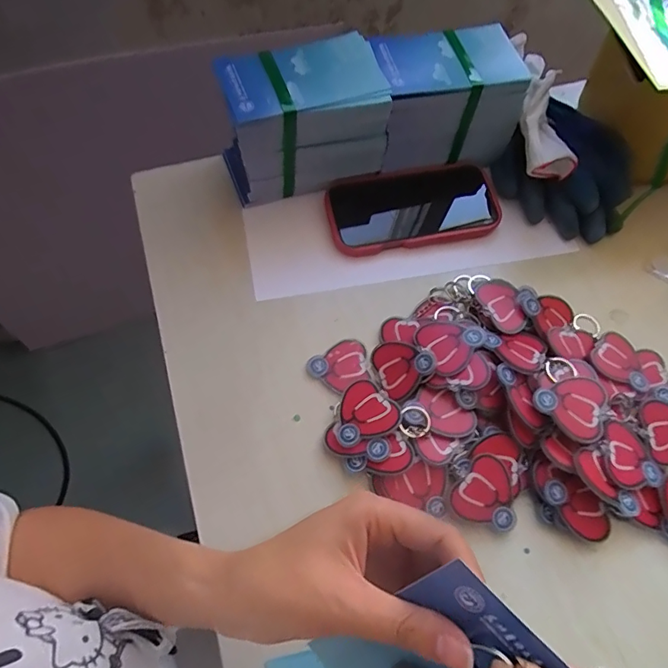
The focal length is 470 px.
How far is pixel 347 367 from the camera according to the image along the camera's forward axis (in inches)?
15.70

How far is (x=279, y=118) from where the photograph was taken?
39.5cm

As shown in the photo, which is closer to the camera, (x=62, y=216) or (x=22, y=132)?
(x=22, y=132)

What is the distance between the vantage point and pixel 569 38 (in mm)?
1079

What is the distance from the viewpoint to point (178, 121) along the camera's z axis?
989mm

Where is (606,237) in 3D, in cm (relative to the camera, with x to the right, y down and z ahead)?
(28.4, -10.1, 48.5)

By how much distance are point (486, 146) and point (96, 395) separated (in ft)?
3.24

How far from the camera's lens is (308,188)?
48.0 centimetres

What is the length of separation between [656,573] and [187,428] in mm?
367

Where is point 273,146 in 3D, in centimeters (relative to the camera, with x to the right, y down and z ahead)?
(-5.5, -16.9, 42.1)

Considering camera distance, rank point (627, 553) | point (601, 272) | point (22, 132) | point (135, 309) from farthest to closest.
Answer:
point (135, 309) > point (22, 132) > point (601, 272) > point (627, 553)

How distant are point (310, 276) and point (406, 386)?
140 millimetres

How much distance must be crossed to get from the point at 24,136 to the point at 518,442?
39.18 inches

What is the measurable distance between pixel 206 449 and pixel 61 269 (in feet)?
3.40

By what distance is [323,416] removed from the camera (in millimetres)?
381

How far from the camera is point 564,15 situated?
3.447ft

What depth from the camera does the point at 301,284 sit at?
437mm

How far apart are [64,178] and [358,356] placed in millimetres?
923

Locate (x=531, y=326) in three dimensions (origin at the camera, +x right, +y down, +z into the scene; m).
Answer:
(0.175, -0.007, 0.412)

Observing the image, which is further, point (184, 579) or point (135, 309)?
point (135, 309)

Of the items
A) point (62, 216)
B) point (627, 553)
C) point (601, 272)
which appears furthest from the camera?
point (62, 216)

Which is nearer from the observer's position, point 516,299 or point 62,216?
point 516,299

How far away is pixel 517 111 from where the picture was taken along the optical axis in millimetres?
466
